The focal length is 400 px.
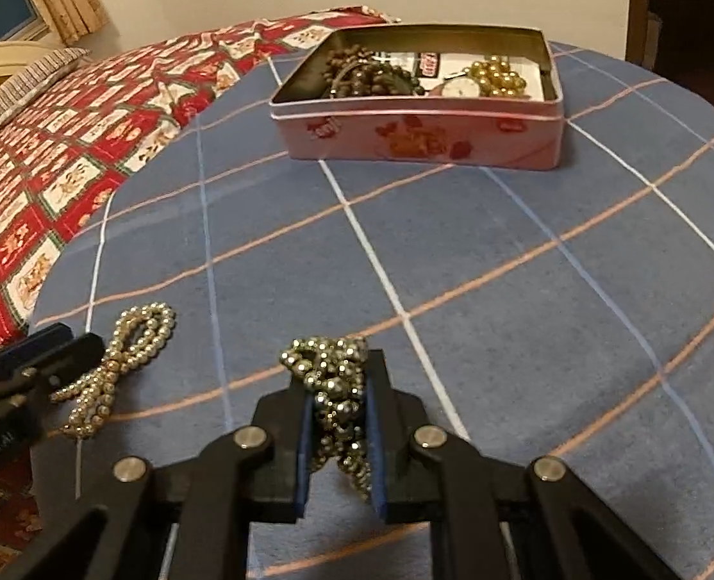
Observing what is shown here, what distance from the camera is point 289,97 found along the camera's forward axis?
0.871 ft

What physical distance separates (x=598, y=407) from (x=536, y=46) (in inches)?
11.67

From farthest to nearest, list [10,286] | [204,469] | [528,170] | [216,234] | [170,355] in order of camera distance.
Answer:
[10,286] → [216,234] → [528,170] → [170,355] → [204,469]

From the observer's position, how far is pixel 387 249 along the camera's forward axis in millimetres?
207

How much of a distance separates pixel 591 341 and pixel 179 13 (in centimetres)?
246.1

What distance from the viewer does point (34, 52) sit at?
46.04 inches

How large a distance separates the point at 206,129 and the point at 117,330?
0.217 meters

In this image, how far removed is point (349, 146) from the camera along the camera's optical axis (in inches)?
9.93

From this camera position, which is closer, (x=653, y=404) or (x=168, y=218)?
(x=653, y=404)

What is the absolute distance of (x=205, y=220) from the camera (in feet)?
0.831

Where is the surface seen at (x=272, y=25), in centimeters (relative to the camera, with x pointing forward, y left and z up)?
(53.6, 13.7, 43.8)

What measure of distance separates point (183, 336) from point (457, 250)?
153 mm

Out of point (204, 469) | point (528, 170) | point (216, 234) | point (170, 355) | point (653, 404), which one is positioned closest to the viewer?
point (204, 469)

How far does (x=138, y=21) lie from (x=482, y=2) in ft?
6.216

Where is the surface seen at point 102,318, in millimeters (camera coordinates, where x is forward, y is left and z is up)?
(210, 160, -21)

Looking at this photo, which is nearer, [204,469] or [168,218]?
[204,469]

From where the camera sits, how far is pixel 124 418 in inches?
6.65

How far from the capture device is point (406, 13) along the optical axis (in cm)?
122.0

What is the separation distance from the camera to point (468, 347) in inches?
6.44

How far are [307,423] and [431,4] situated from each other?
60.39 inches

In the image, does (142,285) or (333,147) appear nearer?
(142,285)

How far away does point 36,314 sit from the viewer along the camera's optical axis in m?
0.220

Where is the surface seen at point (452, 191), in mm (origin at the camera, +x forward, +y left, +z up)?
(223, -57, 57)
